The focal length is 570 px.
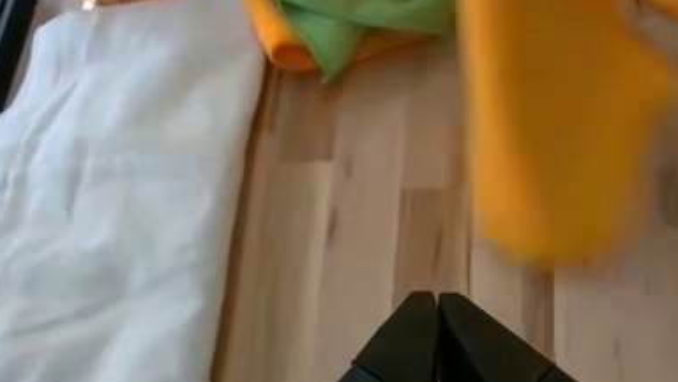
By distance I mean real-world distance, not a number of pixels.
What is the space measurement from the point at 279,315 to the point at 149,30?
21.5 centimetres

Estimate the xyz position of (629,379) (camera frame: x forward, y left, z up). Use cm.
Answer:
(27.0, -14.6, -9.4)

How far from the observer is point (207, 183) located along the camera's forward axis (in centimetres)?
34.7

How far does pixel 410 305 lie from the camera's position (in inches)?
3.80

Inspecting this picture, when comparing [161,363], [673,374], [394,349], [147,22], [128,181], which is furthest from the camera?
[147,22]

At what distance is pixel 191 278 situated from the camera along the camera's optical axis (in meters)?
0.33

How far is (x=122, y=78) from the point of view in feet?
1.29

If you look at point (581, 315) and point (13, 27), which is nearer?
point (581, 315)

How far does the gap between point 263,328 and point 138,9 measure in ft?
0.79

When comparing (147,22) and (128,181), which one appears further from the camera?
(147,22)

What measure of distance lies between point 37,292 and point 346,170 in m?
0.19

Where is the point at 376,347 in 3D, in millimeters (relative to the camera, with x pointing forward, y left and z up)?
(78, -5, -22)

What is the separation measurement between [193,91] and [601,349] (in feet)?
0.94

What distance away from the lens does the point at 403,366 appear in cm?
7.1

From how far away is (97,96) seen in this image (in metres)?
0.39

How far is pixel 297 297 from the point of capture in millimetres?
340

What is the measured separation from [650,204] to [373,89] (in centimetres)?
18.2

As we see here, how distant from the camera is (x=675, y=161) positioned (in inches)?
11.87

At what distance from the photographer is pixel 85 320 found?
330 millimetres

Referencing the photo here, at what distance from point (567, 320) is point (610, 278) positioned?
0.03m

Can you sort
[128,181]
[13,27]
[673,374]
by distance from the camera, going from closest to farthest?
1. [673,374]
2. [128,181]
3. [13,27]

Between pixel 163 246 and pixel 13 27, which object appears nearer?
pixel 163 246

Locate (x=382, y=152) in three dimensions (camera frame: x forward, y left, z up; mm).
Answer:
(359, -28, 23)
